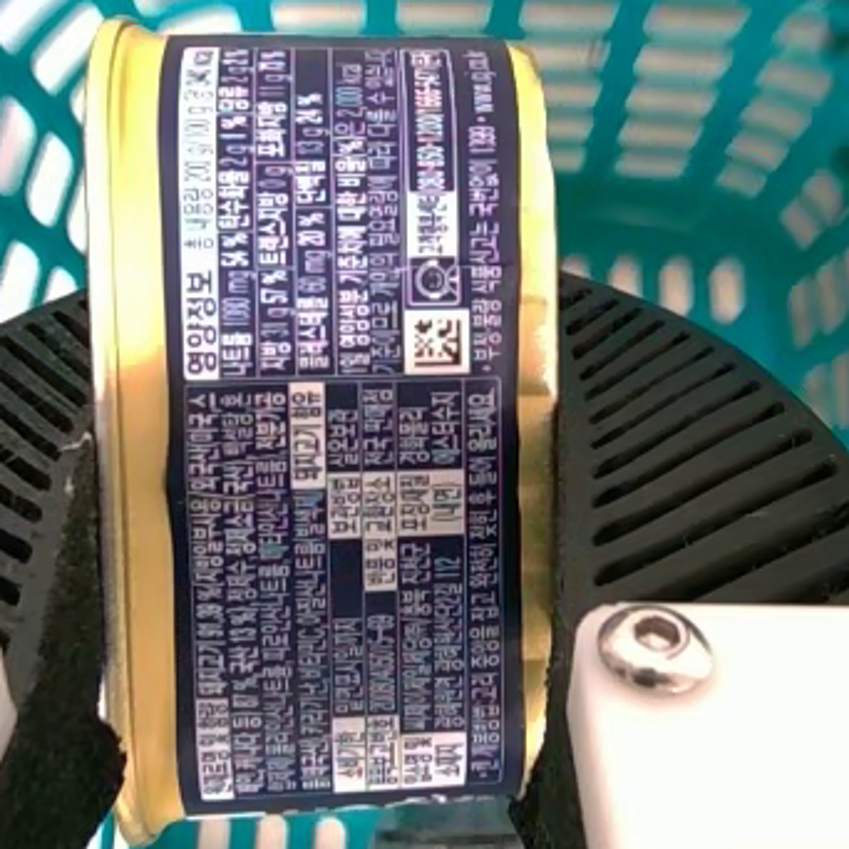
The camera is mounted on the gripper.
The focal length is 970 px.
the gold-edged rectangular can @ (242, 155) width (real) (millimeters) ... 49
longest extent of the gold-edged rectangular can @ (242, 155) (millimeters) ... 84
